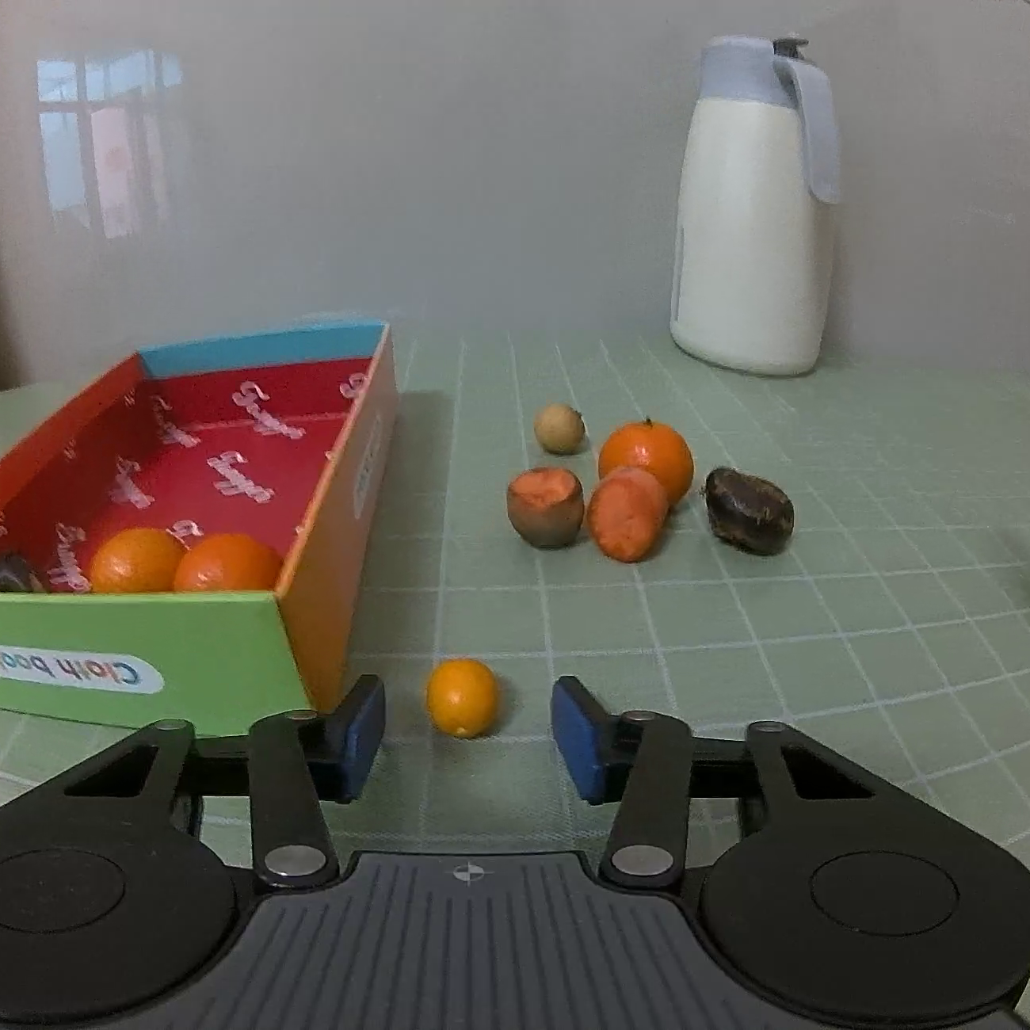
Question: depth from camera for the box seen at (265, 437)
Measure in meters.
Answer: 0.335 m

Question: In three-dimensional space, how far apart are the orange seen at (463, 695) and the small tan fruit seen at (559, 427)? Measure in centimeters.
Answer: 17.5 cm

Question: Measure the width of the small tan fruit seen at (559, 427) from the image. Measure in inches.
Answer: 1.1 in

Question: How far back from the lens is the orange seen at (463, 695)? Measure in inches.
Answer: 6.4 in

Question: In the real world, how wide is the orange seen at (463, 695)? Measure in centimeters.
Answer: 2.0 cm

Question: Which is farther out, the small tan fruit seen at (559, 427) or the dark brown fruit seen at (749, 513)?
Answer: The small tan fruit

